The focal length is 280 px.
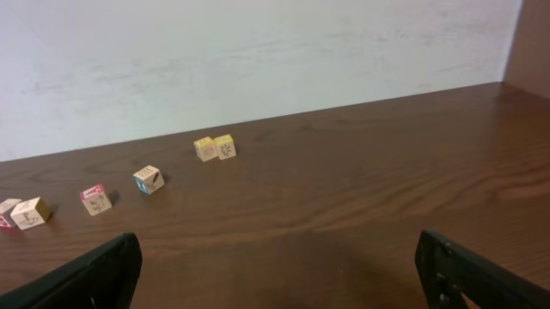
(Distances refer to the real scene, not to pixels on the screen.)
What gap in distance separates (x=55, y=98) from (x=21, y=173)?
0.164 metres

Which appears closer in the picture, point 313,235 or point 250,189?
point 313,235

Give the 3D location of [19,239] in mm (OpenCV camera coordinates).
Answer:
(-347, 119, 379)

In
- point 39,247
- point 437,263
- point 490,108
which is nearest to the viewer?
point 437,263

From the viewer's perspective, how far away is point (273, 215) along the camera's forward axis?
35.2 cm

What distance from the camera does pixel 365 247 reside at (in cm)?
29.0

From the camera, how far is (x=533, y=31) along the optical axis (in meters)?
0.523

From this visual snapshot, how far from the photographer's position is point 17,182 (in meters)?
0.521

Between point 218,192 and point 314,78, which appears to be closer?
point 218,192

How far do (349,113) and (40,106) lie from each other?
62.6cm

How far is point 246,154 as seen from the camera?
48.9 cm

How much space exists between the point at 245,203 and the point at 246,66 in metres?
0.295

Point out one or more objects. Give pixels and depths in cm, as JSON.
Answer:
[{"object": "red-faced cube", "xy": [95, 199], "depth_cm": 39.4}, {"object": "blue-faced cube", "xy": [148, 179], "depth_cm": 41.4}, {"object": "pale wall", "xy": [257, 51], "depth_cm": 53.8}]

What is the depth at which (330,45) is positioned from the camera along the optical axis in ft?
1.783

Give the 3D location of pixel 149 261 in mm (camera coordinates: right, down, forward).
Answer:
(-140, 123, 315)

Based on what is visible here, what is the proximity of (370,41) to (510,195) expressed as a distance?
0.360 m

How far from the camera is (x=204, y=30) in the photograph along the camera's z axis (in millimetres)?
513

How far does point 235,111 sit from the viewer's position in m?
0.593
